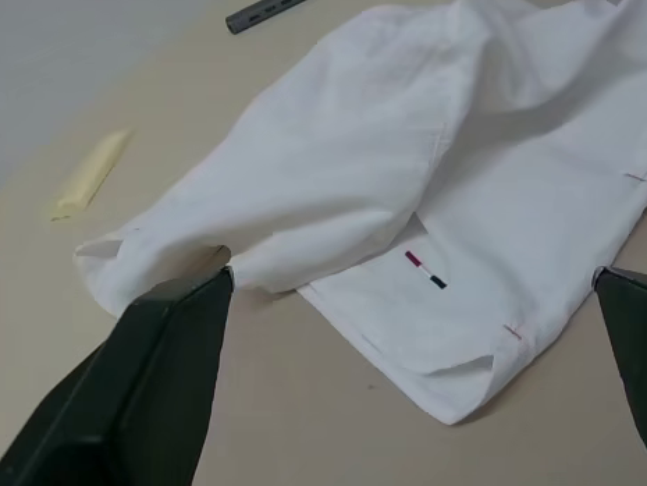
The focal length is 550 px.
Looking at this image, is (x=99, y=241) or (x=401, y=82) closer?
(x=401, y=82)

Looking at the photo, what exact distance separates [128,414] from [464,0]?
30.3 cm

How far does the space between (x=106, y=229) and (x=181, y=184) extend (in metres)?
0.08

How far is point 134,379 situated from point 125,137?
0.53 metres

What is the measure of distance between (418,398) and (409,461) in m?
0.03

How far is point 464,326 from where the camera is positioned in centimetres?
24.3

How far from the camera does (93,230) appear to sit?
1.499 ft

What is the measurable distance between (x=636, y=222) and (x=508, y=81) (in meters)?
0.11

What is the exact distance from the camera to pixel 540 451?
0.649 ft

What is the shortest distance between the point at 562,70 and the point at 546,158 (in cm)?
6.5

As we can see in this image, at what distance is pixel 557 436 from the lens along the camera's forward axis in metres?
0.20

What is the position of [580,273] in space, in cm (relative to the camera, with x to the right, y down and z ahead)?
(11.5, 1.4, 23.7)

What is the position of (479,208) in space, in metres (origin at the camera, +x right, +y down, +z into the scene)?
(0.081, -0.018, 0.281)

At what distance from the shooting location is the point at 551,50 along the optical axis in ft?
1.03

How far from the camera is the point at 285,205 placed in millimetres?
306

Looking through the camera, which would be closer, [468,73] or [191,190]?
[468,73]

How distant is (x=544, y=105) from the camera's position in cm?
30.4

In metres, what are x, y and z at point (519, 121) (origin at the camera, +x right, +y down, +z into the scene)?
(0.112, -0.069, 0.307)

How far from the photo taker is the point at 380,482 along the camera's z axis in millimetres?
217

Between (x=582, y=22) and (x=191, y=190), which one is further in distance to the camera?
(x=191, y=190)

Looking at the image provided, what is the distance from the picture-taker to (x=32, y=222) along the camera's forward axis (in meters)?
0.52
